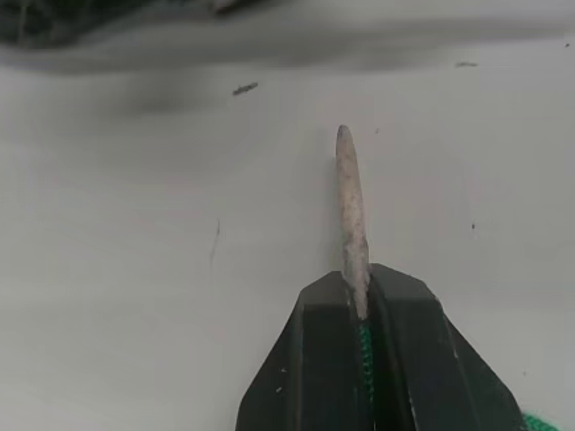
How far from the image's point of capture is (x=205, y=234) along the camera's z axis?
13.0 cm

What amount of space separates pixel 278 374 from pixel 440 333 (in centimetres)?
2.3

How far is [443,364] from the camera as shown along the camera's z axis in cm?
6.5

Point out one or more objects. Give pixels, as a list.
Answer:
- lace (346,205)

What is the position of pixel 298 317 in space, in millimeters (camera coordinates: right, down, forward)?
(2, 15, 74)

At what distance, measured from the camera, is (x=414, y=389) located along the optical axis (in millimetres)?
61

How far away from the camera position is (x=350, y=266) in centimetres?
9.3

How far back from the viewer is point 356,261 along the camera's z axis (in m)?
0.09

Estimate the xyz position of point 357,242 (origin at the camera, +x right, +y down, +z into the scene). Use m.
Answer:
(0.013, 0.005, 0.095)

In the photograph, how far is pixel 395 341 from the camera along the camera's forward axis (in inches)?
2.68

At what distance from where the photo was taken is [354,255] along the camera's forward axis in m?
0.09

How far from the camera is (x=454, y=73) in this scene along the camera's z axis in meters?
0.15
